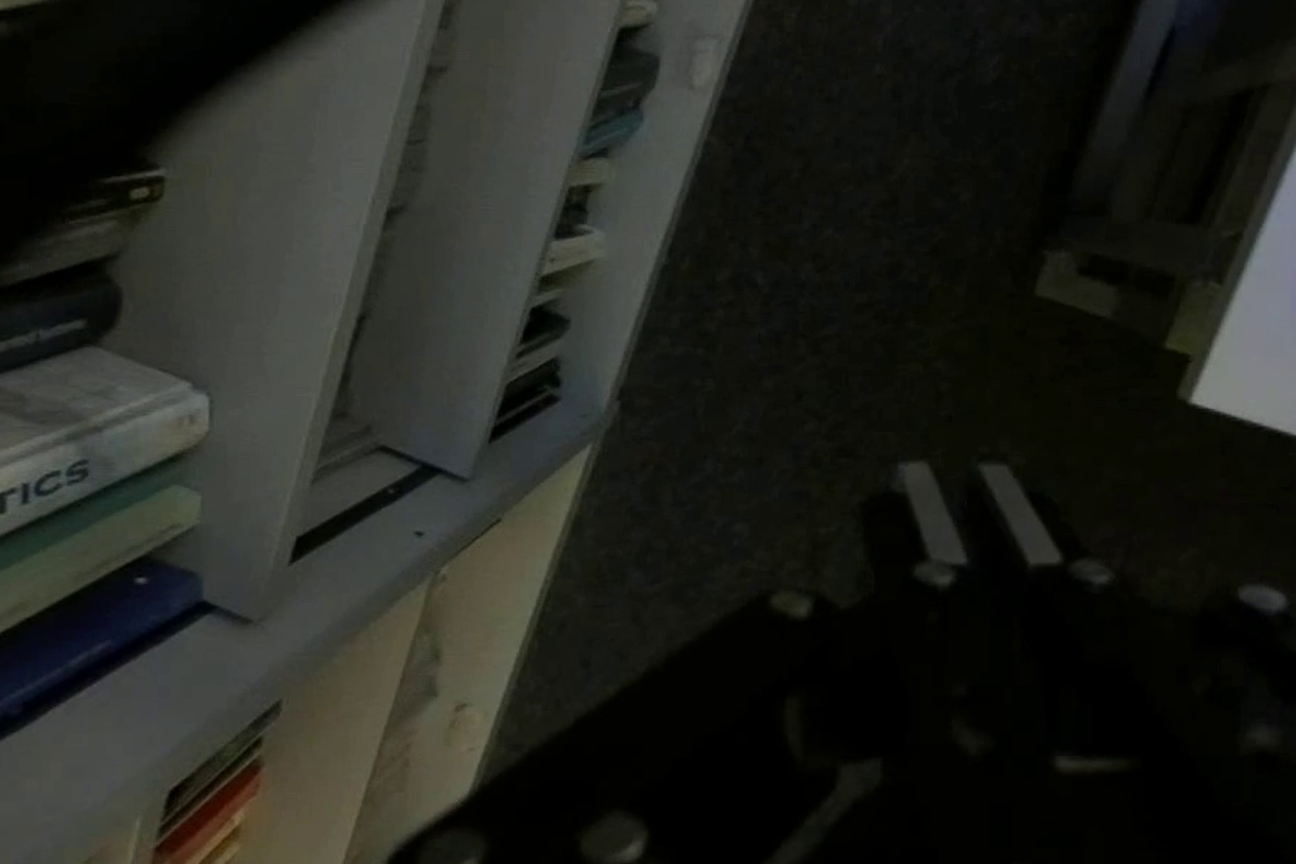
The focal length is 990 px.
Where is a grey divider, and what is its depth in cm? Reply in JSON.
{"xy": [244, 263], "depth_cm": 58.2}
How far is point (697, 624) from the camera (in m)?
1.505
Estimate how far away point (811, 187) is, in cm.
133.7
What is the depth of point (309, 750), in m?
1.045
